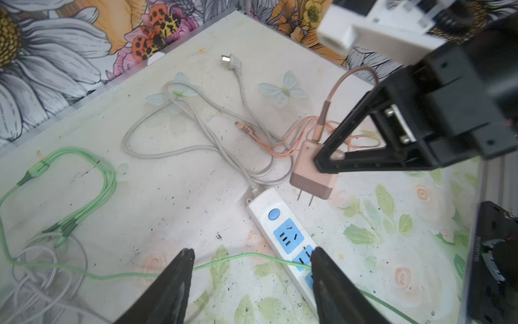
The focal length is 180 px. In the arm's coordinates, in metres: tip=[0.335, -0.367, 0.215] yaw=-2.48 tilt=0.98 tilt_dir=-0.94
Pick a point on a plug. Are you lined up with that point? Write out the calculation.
Plug: at (312, 181)
Going straight down, the gripper lands at: (243, 265)
Error right in the picture: about 0.063 m
Error up in the picture: about 0.064 m
Picture right, in the arm's axes = (cos(yaw), sin(yaw)) = (cos(-2.48), sin(-2.48)) = (-0.789, -0.614)
Picture up, in the arm's axes = (-sin(yaw), cos(yaw)) = (0.614, -0.789)
Move = error right * picture right + error up * picture up = 0.063 * (-0.789, -0.614) + 0.064 * (0.614, -0.789) = (-0.010, -0.089) m
New position = tip + move = (0.335, -0.367) + (-0.010, -0.089) = (0.325, -0.456) m
Distance to move = sqrt((-0.010)^2 + (-0.089)^2) = 0.090 m
Lined up (within 0.02 m)? 0.090 >= 0.02, so no
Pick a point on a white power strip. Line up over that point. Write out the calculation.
White power strip: at (292, 243)
Going straight down, the gripper lands at: (243, 265)
Error right in the picture: about 0.068 m
Error up in the picture: about 0.024 m
Picture right, in the arm's axes = (cos(yaw), sin(yaw)) = (cos(-2.48), sin(-2.48)) = (-0.789, -0.614)
Picture up, in the arm's axes = (-sin(yaw), cos(yaw)) = (0.614, -0.789)
Move = error right * picture right + error up * picture up = 0.068 * (-0.789, -0.614) + 0.024 * (0.614, -0.789) = (-0.039, -0.061) m
New position = tip + move = (0.335, -0.367) + (-0.039, -0.061) = (0.296, -0.428) m
Distance to move = sqrt((-0.039)^2 + (-0.061)^2) = 0.072 m
Lined up before the move (within 0.02 m)? 0.072 >= 0.02, so no
